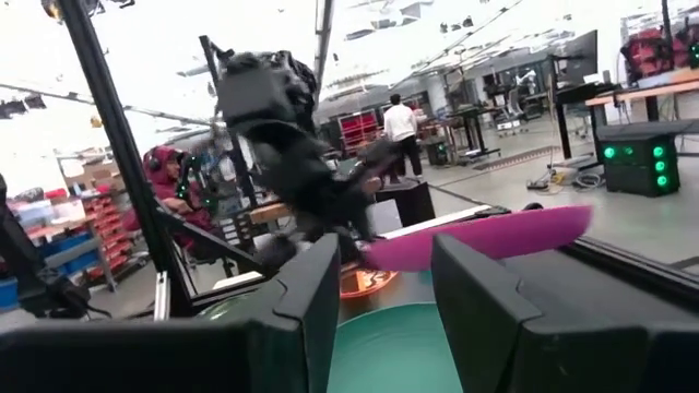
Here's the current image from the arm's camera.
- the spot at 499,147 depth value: 533 centimetres
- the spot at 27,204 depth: 369 centimetres
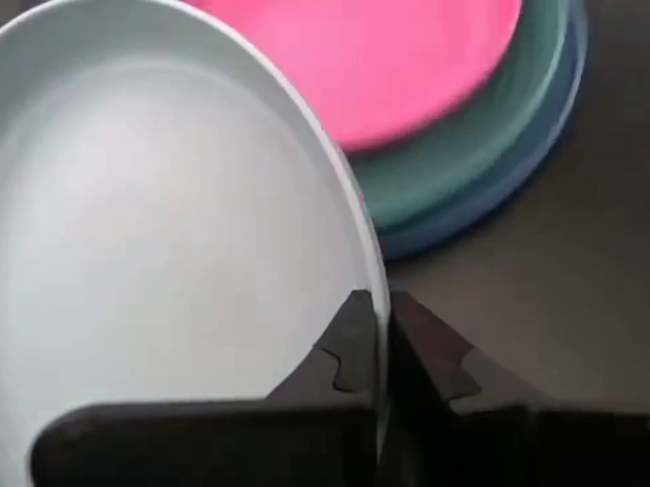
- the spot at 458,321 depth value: 19 centimetres
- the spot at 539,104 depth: 19 centimetres
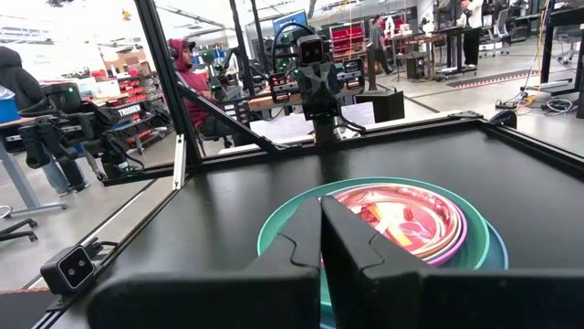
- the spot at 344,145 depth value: 72 centimetres
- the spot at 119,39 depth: 431 centimetres
